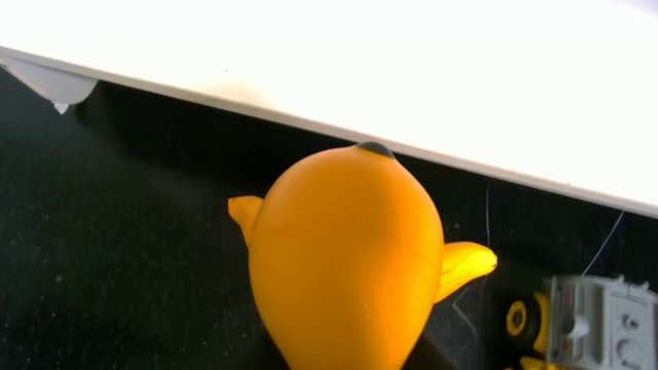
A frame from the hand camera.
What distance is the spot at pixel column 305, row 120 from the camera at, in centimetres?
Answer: 19.9 cm.
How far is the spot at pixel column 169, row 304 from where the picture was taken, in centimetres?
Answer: 24.4 cm.
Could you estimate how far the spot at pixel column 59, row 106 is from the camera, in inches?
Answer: 12.2 in.
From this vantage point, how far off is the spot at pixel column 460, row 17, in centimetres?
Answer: 22.4 cm.
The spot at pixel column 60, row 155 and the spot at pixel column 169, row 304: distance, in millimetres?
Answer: 177 mm.
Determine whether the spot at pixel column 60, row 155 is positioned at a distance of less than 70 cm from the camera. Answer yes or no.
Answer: Yes.
